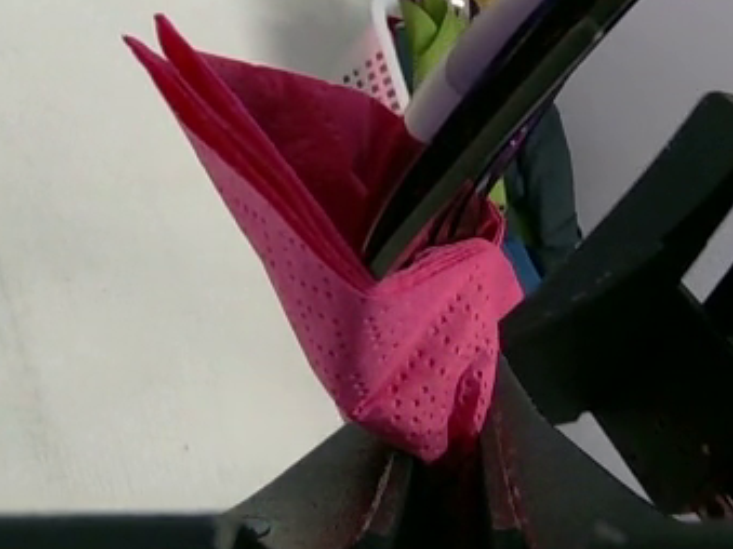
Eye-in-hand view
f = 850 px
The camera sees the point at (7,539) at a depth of 4 cm.
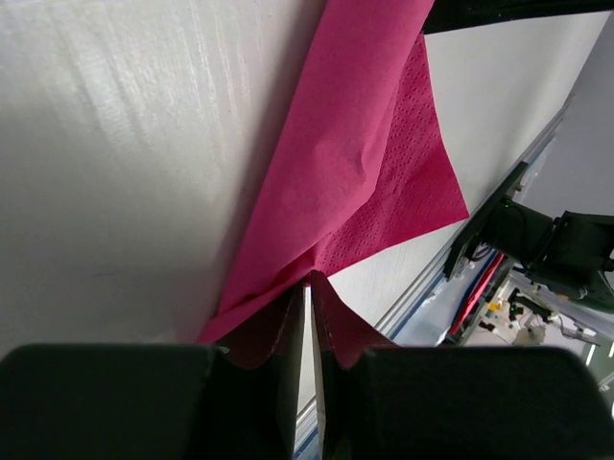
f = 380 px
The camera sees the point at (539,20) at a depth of 25 cm.
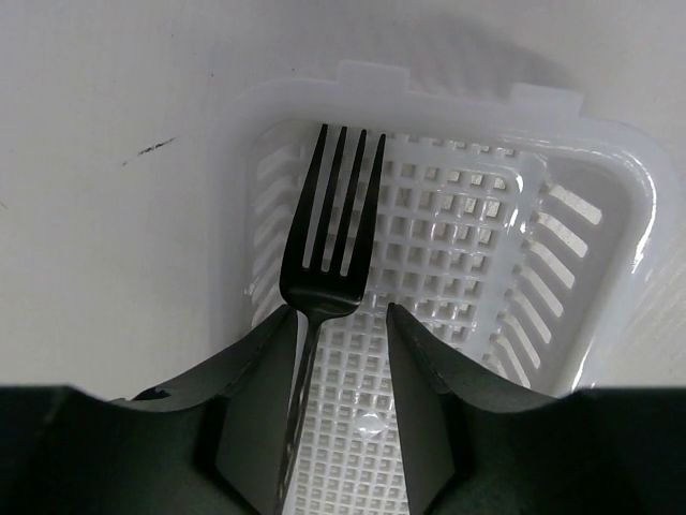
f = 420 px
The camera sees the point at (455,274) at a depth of 15 cm.
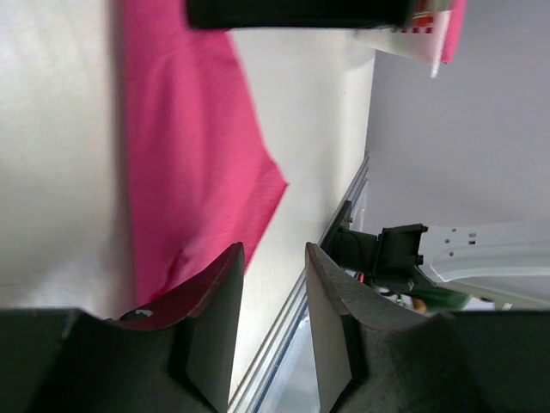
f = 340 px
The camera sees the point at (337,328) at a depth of 8 cm.
